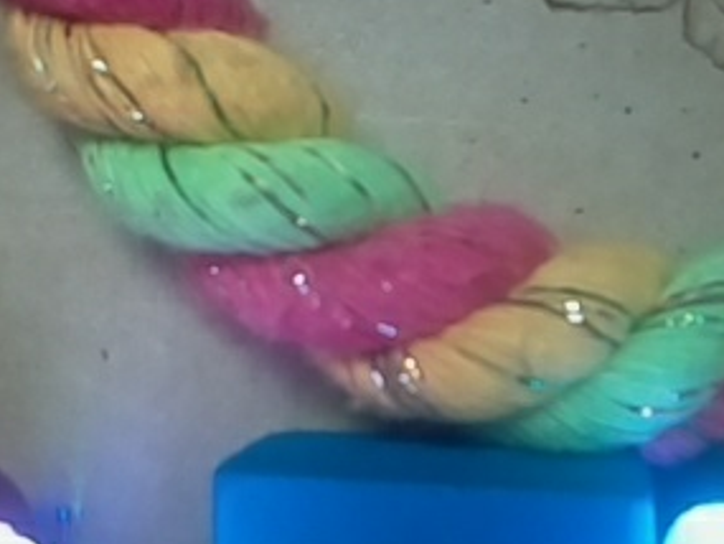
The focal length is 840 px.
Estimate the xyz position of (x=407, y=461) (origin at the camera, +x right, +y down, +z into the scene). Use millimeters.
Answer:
(3, 13, 61)

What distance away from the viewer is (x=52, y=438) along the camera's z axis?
0.070 m

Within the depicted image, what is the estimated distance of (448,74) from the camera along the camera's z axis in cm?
7.1

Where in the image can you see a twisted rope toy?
(387,280)

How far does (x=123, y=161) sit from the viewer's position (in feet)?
0.189

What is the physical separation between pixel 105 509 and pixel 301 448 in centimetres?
1.9

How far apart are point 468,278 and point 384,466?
0.047 feet

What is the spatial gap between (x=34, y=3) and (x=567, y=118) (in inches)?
1.73

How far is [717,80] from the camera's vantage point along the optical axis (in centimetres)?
7.3

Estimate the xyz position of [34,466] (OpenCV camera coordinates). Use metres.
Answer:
(-0.028, 0.016, 0.070)

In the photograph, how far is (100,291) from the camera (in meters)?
0.070

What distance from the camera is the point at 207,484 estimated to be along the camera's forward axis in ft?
0.234

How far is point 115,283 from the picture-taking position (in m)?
0.070

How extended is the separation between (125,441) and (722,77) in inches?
2.36

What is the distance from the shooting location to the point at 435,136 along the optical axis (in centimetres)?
7.1
